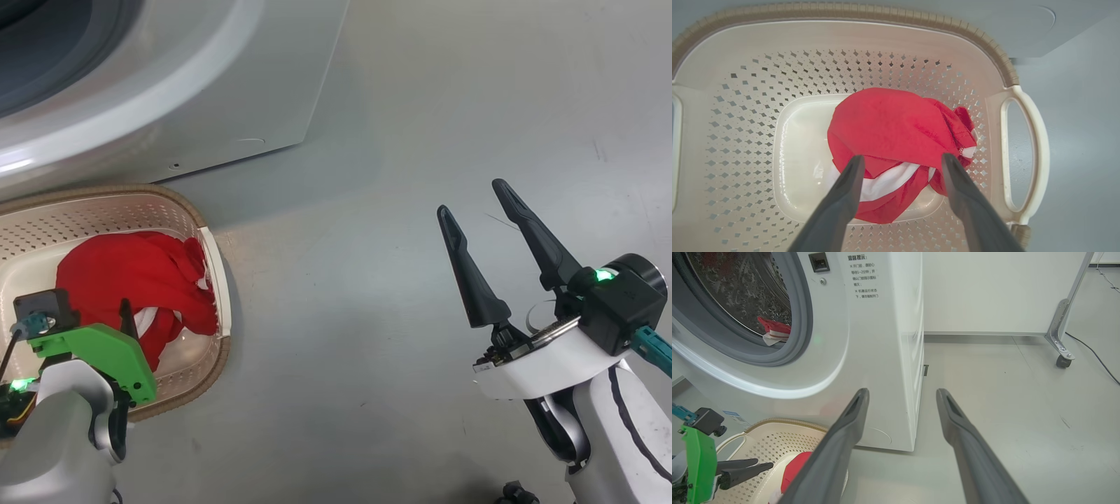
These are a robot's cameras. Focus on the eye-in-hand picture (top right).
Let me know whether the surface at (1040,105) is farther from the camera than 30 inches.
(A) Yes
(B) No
B
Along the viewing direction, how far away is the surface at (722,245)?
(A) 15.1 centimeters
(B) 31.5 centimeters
A
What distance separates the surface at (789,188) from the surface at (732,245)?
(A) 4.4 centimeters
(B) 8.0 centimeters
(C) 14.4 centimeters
B
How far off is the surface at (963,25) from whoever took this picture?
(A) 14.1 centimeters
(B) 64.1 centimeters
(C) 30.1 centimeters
A
